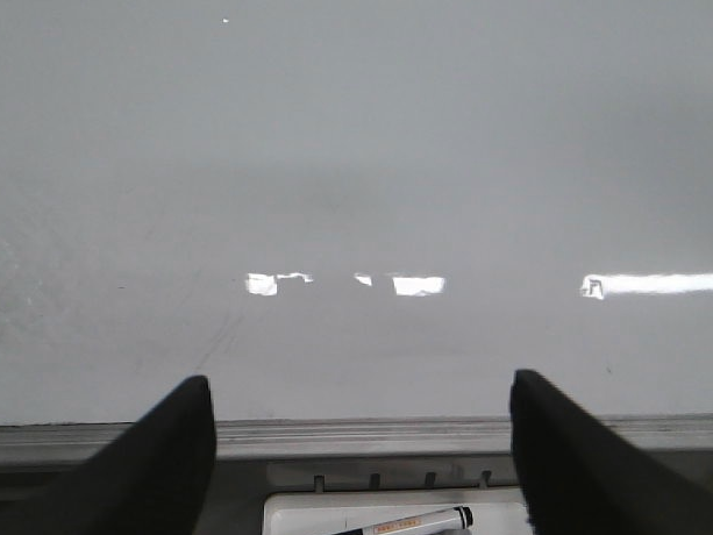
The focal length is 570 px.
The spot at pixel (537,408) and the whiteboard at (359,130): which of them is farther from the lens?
The whiteboard at (359,130).
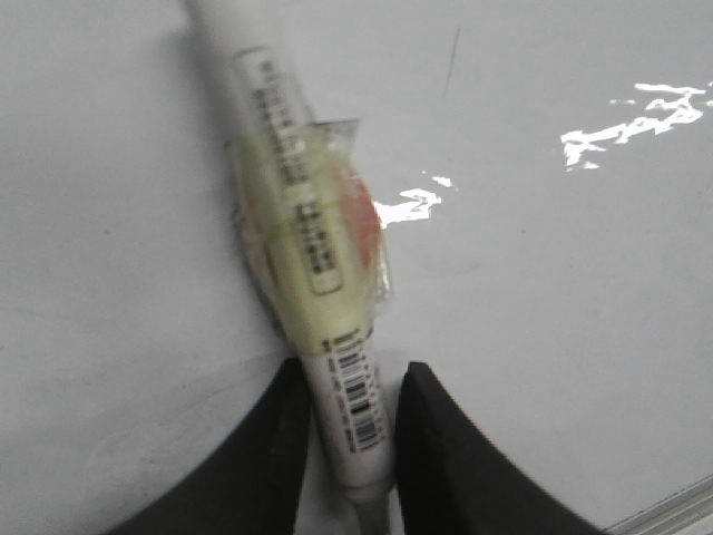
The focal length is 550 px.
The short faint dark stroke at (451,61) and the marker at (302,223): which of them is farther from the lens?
The short faint dark stroke.
